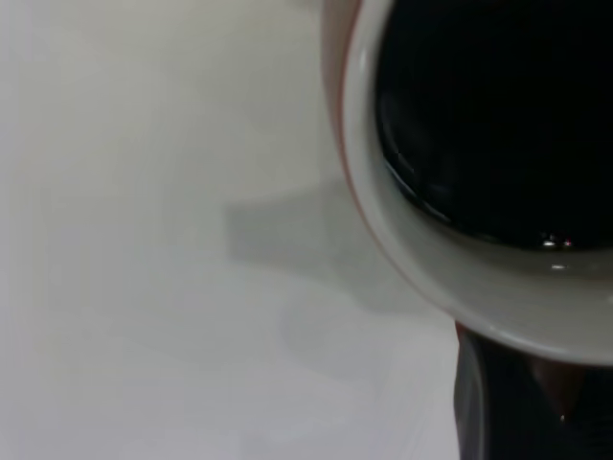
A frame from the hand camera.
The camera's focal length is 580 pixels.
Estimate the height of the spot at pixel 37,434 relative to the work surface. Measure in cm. The spot at pixel 37,434 is 0.0 cm above the work surface.
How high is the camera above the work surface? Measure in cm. The camera is 18.0 cm above the work surface.
